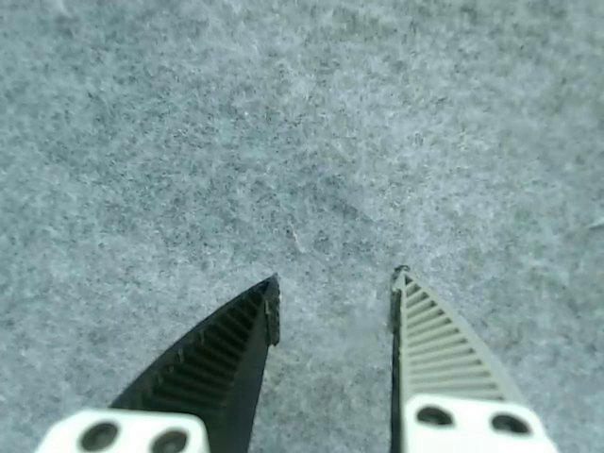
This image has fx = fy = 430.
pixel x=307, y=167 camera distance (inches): 5.3
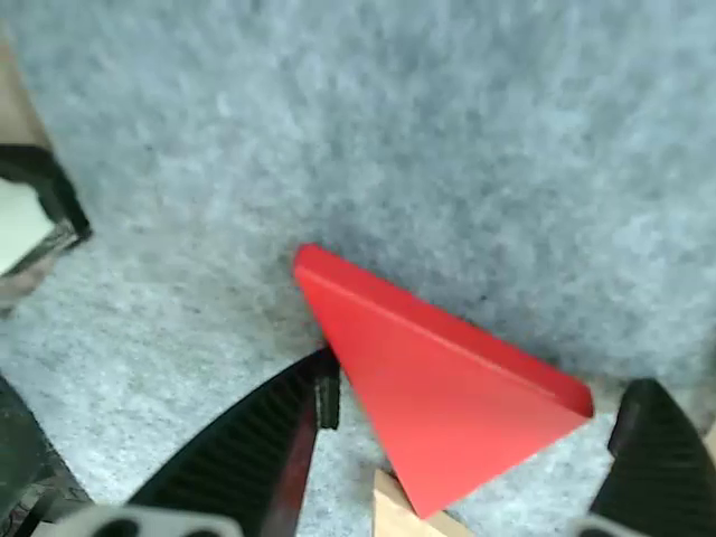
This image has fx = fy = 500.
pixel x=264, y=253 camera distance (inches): 3.9
